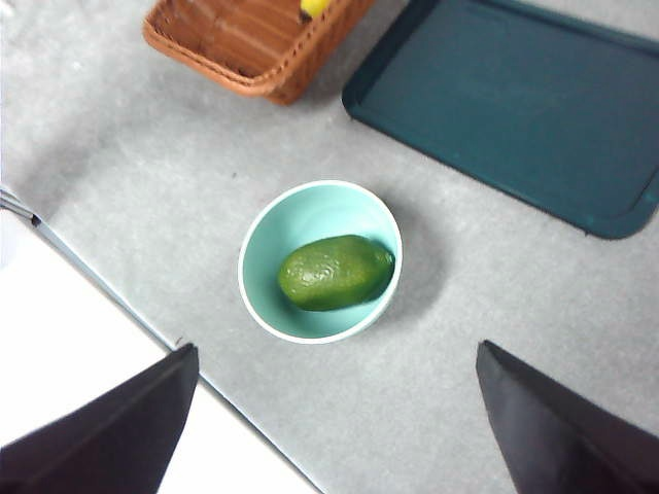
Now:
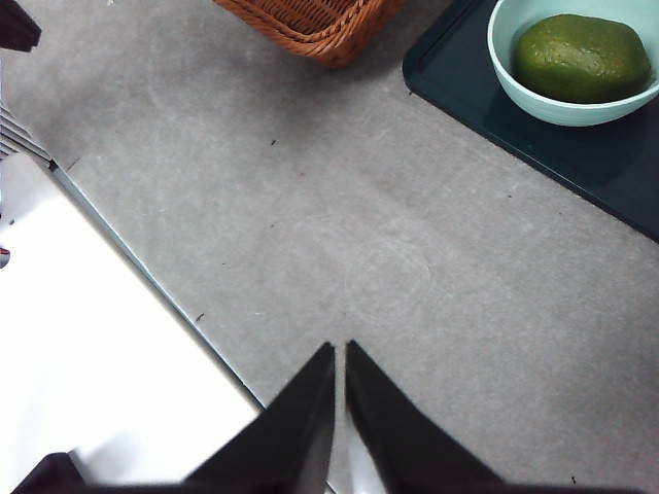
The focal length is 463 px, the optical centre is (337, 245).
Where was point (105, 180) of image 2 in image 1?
[83, 226]
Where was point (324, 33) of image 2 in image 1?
[267, 76]
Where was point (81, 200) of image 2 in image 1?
[62, 246]
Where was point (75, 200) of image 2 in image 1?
[56, 247]
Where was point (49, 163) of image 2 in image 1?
[32, 218]
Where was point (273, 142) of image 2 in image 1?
[234, 175]
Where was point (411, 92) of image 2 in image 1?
[352, 118]
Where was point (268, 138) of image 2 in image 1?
[229, 172]
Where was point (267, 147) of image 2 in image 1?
[229, 180]
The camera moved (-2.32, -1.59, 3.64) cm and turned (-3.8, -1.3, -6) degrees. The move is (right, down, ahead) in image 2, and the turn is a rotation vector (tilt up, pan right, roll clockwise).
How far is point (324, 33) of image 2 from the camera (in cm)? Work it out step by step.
Match in image 1: (267, 76)
Lens distortion: small
With the camera's turn undone = (267, 76) rotated by (3.8, 1.3, 6) degrees = (296, 35)
Shift in x = 296 − 324 = -28 px
Pixels from centre = 296 − 337 = -41 px
Depth = (focal length × move right − pixels from centre × move ahead) ÷ shift = (463 × (-2.32) − (-41) × 3.64) ÷ (-28) = (-1074.16 − (-149.24)) ÷ (-28) = -924.92 ÷ (-28) = 33.0 cm
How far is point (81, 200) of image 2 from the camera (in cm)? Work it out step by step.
Match in image 1: (62, 246)
Lens distortion: small
With the camera's turn undone = (62, 246) rotated by (3.8, 1.3, 6) degrees = (78, 188)
Shift in y = 188 − 200 = -12 px
Pixels from centre = 188 − 245 = -57 px
Depth = (focal length × move down − pixels from centre × move ahead) ÷ shift = (463 × (-1.59) − (-57) × 3.64) ÷ (-12) = (-736.17 − (-207.48)) ÷ (-12) = -528.69 ÷ (-12) = 44.1 cm
